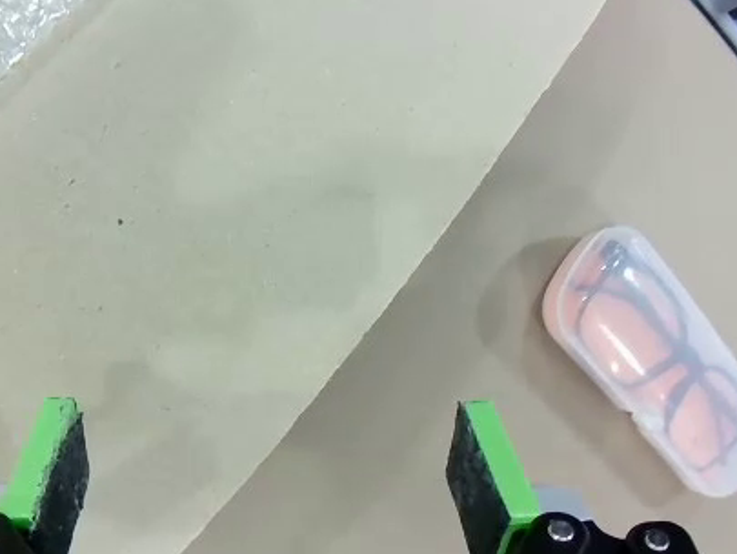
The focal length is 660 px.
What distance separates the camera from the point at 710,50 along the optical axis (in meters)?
0.335

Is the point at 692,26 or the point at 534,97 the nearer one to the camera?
the point at 534,97

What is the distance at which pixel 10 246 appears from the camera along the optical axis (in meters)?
0.140

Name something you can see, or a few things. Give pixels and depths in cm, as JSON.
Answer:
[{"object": "table", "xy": [674, 124], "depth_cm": 32.0}]

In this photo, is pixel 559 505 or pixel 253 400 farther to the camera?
pixel 253 400

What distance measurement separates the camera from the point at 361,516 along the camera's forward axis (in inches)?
10.22

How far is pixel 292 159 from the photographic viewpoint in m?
0.180

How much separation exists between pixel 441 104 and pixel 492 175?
81 millimetres

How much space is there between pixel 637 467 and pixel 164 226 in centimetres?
26.0

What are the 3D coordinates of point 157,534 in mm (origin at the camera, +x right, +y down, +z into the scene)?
(-62, 79, 183)

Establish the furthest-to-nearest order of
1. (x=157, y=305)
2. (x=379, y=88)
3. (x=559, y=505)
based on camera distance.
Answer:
(x=379, y=88) → (x=157, y=305) → (x=559, y=505)

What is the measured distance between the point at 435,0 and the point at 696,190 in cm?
20.3

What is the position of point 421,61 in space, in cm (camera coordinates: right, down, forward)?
(1.7, -6.7, 19.9)

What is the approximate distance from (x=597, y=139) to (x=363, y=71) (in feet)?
0.527

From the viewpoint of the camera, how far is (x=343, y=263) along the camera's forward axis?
0.200 metres

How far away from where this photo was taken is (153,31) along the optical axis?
0.147 m

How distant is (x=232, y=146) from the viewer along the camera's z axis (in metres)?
0.168

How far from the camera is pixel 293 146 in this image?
0.179 metres
